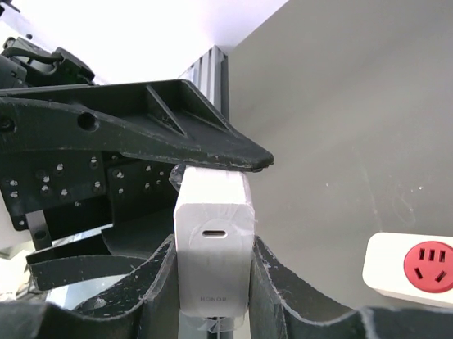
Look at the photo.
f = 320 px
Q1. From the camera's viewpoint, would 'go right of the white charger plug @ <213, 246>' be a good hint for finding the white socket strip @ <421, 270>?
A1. Yes

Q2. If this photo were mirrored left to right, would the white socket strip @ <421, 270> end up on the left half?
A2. Yes

